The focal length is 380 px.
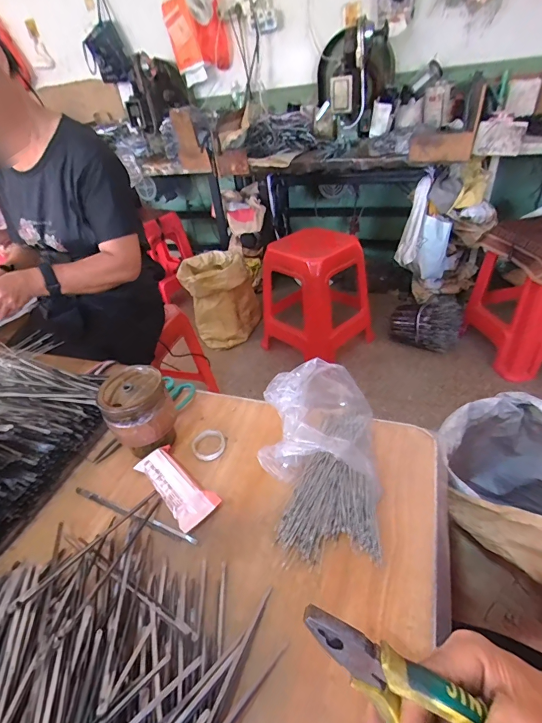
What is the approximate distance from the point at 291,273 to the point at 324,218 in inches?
41.16

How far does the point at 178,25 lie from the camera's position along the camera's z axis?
1897 mm

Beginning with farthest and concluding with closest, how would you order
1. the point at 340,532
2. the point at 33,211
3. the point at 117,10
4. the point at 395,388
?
the point at 117,10 > the point at 395,388 > the point at 33,211 > the point at 340,532

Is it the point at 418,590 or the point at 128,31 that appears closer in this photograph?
the point at 418,590

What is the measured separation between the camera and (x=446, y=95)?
168.0 cm

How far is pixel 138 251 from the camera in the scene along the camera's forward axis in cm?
89.8

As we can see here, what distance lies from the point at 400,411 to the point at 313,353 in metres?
0.43

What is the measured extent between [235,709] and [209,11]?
244.0cm

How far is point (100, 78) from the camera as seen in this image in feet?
6.95

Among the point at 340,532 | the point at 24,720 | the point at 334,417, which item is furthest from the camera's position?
the point at 334,417

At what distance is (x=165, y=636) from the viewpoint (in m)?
0.34

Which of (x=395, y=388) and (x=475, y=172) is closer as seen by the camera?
(x=395, y=388)

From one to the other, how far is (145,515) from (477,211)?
1.94 meters

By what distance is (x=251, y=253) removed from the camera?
2.14 meters

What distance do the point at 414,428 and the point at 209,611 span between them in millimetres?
334

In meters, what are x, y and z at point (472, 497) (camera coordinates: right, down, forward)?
(0.263, 0.178, 0.490)

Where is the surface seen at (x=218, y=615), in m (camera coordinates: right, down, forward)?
(-0.050, 0.244, 0.361)

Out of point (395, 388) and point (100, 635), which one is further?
point (395, 388)

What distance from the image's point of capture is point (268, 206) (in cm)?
198.0

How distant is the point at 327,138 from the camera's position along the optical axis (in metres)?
1.89

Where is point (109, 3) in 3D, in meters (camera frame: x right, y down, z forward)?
(-0.858, -1.902, 1.995)

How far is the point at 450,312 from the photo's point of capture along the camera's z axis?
158.8 centimetres

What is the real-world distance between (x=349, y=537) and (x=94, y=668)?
10.02 inches
